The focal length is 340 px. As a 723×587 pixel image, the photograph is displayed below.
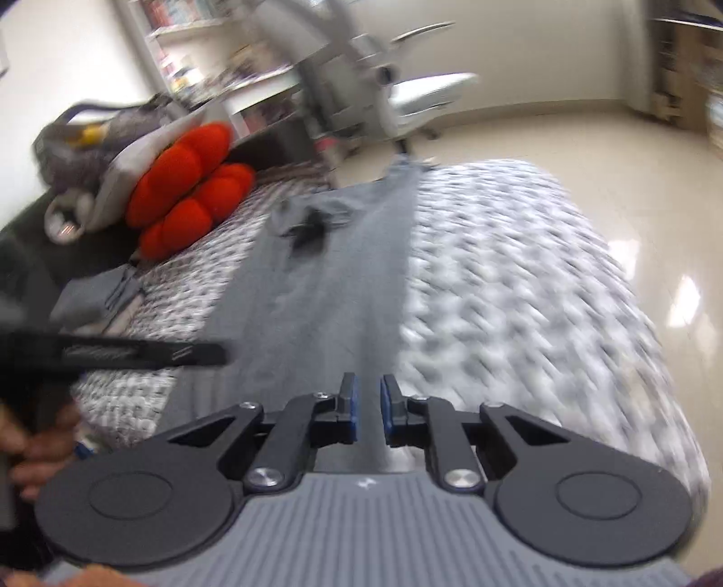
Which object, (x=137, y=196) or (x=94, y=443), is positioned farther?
(x=137, y=196)

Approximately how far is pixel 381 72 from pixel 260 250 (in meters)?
0.599

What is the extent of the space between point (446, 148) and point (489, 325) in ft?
5.875

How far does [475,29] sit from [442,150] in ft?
3.075

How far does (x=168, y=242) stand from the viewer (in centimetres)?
71.6

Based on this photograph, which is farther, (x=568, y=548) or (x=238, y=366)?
(x=238, y=366)

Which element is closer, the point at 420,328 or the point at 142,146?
the point at 420,328

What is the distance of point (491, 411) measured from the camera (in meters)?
0.087

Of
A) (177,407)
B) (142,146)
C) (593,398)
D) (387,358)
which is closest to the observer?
(593,398)

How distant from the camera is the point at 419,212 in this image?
0.419 m

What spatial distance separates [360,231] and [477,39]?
208.6 centimetres

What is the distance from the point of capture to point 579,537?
0.035m

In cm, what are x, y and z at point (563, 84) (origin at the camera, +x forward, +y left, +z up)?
(157.4, -132.1, 142.6)

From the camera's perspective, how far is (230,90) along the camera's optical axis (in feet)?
3.866

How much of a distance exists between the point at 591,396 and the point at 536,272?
0.133 m

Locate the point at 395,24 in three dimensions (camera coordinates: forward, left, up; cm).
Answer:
(161.9, -20.9, 178.2)

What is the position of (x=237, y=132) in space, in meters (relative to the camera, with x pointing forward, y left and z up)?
(1.283, 0.558, 0.745)

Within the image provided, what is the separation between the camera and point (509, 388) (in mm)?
211

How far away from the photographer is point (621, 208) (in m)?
0.886

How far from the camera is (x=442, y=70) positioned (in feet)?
5.941

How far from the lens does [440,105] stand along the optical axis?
35.43 inches

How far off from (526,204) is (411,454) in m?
0.316

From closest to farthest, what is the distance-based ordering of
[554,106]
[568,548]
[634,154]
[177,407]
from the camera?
[568,548], [177,407], [634,154], [554,106]
